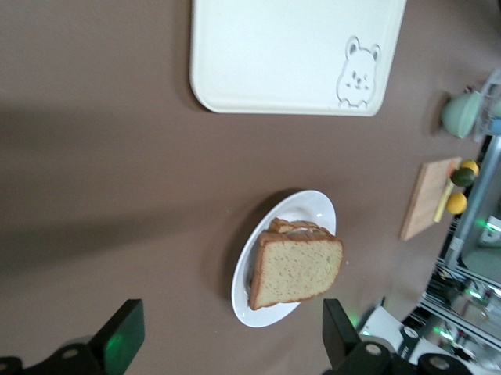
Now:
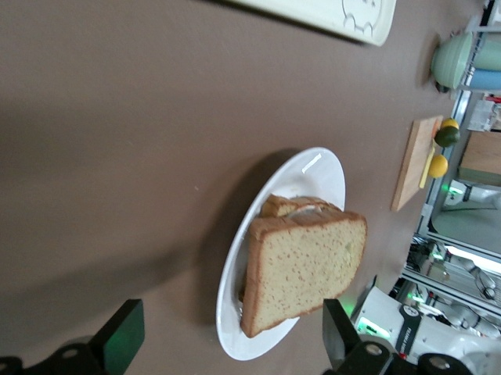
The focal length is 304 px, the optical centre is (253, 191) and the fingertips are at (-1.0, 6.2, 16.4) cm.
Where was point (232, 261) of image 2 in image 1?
[243, 258]
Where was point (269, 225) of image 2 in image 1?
[270, 237]
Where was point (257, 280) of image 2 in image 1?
[260, 271]
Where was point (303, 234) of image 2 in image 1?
[292, 246]
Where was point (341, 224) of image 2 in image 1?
[321, 242]
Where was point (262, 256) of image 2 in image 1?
[264, 256]
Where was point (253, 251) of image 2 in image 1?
[259, 252]
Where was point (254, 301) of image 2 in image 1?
[257, 285]
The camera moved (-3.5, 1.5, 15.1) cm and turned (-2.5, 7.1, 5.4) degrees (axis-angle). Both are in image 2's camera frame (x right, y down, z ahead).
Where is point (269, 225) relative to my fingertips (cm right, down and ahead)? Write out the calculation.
In image 1: (270, 237)
Lens distortion: small
Without the rotation = (270, 237) rotated by (2.5, -7.1, -5.4) degrees = (236, 223)
Disparity in x = 236 − 269 = -33 px
Pixels from centre = 236 − 253 = -17 px
Depth = (focal length × move right − pixels from centre × move ahead) / disparity = (304 × (-3.5) − (-17) × 15.1) / (-33) = (-1064 − (-256.7)) / (-33) = -807.3 / (-33) = 24.5 cm
Right of the camera = (x − centre x) × depth / focal length = (269 − 253) × 24.5 / 304 = 1.3 cm
Down from the camera = (y − centre y) × depth / focal length = (225 − 191) × 24.5 / 304 = 2.7 cm
From the fingertips = (right, down, depth) − fingertips = (1.3, 2.7, 24.5) − (-1.0, 6.2, 16.4) = (2.3, -3.5, 8.1) cm
Would closing now pinch that exact spot? no
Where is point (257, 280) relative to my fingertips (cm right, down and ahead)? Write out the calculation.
In image 1: (260, 271)
Lens distortion: small
Without the rotation = (260, 271) rotated by (2.5, -7.1, -5.4) degrees = (229, 258)
Disparity in x = 229 − 257 = -28 px
Pixels from centre = 229 − 253 = -24 px
Depth = (focal length × move right − pixels from centre × move ahead) / disparity = (304 × (-3.5) − (-24) × 15.1) / (-28) = (-1064 − (-362.4)) / (-28) = -701.6 / (-28) = 25.1 cm
Right of the camera = (x − centre x) × depth / focal length = (257 − 253) × 25.1 / 304 = 0.3 cm
Down from the camera = (y − centre y) × depth / focal length = (280 − 191) × 25.1 / 304 = 7.3 cm
From the fingertips = (right, down, depth) − fingertips = (0.3, 7.3, 25.1) − (-1.0, 6.2, 16.4) = (1.3, 1.1, 8.7) cm
Would closing now pinch that exact spot? no
